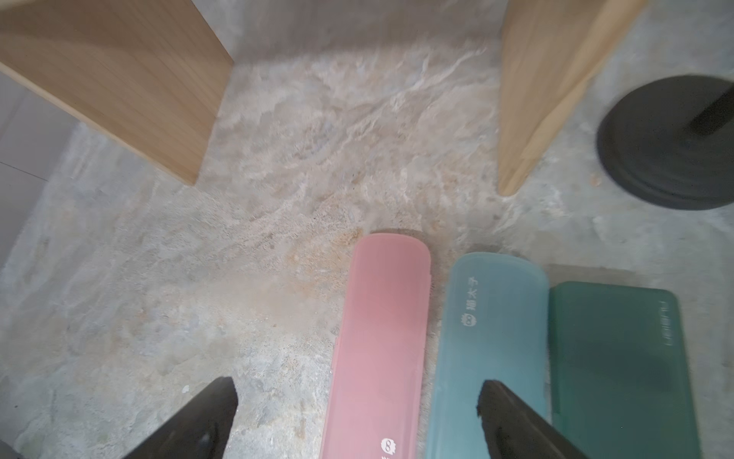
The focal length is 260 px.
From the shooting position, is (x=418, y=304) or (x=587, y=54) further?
(x=418, y=304)

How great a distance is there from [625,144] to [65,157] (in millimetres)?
793

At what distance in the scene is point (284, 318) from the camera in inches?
10.72

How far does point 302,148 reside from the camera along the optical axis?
32.6 cm

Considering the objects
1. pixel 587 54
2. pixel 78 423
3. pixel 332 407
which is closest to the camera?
pixel 587 54

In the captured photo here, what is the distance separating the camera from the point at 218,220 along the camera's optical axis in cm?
33.1

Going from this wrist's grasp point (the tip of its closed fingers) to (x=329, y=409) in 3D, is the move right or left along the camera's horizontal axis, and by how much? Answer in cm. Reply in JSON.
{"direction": "left", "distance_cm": 2.4}

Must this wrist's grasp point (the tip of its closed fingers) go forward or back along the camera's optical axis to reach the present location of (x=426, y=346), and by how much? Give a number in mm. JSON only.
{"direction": "forward", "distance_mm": 135}

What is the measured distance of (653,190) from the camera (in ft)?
0.684

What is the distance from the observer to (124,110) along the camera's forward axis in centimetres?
27.2

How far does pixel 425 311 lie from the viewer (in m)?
0.227

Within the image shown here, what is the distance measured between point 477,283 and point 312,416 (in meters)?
0.188

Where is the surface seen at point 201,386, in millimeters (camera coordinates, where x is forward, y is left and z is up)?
(277, 166, -144)

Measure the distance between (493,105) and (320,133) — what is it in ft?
0.652

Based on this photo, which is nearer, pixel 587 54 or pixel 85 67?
pixel 587 54

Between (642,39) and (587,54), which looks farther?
(642,39)

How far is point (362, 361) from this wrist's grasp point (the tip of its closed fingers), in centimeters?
14.8

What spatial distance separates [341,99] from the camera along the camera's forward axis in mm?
331

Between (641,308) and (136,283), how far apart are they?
0.516 metres

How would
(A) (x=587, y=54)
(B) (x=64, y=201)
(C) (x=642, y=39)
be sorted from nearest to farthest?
(A) (x=587, y=54) < (C) (x=642, y=39) < (B) (x=64, y=201)

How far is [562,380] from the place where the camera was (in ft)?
0.610

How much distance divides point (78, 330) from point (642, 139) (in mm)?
652

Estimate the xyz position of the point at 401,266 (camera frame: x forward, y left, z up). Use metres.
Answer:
(0.242, -0.043, -0.020)

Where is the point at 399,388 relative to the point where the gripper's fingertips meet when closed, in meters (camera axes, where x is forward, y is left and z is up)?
(0.125, -0.036, -0.065)

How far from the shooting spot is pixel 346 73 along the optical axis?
340mm

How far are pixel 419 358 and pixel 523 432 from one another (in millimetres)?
153

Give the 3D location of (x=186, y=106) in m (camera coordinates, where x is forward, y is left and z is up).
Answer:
(0.337, 0.222, 0.167)
